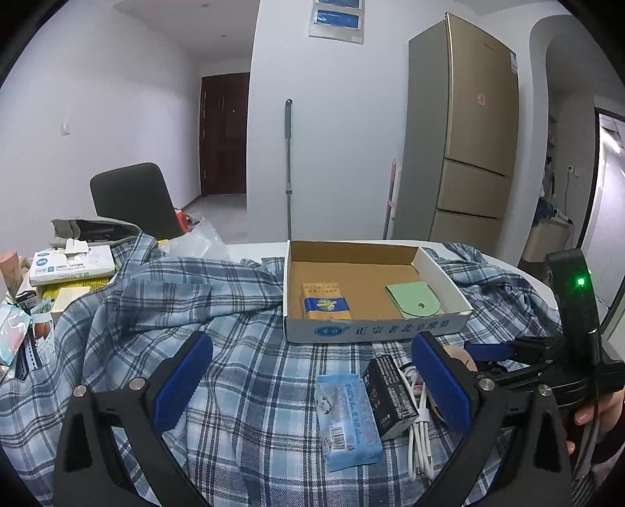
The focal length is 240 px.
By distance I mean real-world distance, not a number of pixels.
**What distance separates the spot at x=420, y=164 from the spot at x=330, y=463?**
53.1 inches

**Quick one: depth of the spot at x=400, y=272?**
15.9 inches

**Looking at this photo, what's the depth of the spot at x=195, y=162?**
133.8 inches

